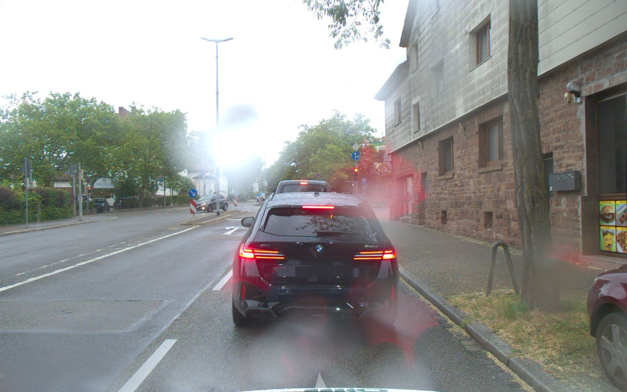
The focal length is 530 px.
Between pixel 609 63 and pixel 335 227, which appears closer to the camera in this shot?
pixel 335 227

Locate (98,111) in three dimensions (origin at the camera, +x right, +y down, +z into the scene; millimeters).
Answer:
(-23370, -8196, 55839)

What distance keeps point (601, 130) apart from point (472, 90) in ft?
18.3

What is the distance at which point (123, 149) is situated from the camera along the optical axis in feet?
175

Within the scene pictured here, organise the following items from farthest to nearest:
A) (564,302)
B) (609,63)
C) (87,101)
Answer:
(87,101) > (609,63) > (564,302)

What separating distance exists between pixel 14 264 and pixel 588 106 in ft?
39.9

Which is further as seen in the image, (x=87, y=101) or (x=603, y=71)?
(x=87, y=101)

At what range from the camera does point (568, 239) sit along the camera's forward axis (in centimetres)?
1039

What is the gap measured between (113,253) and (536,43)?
10685 mm

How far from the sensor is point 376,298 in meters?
5.33

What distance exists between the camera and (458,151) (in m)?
17.1

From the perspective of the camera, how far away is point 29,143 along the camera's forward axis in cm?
5079

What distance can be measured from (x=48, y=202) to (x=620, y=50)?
30.4 metres

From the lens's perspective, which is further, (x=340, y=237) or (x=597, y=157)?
(x=597, y=157)

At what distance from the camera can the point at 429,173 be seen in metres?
20.4

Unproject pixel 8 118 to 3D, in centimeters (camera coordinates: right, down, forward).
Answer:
(-3195, -730, 5434)

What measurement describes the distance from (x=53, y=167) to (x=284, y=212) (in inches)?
2092

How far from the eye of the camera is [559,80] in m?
10.9

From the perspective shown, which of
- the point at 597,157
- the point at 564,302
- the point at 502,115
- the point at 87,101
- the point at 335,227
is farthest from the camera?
the point at 87,101

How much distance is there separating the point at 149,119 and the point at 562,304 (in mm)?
57038

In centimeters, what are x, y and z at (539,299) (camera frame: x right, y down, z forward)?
(239, 109, 568)

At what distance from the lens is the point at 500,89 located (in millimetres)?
13098

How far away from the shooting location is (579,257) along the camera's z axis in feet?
32.9
